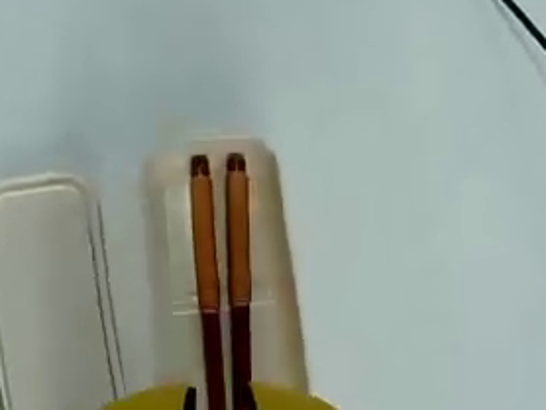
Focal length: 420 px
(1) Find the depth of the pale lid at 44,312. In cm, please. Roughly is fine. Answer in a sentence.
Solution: Seen from the camera, the pale lid at 44,312 lies at a depth of 14 centimeters.
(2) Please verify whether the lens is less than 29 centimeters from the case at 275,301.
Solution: yes
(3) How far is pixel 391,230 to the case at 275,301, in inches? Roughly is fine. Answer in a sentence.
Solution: In the real scene, pixel 391,230 and the case at 275,301 are separated by 3 inches, point to point.
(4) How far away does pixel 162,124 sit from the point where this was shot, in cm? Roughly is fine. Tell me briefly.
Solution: In camera coordinates, pixel 162,124 has a depth of 18 centimeters.
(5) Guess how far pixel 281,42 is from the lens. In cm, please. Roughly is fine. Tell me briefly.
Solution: Looking through the camera, pixel 281,42 is about 21 centimeters away.
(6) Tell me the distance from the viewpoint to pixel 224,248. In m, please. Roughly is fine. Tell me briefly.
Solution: Measured from the camera, pixel 224,248 is 0.17 meters away.
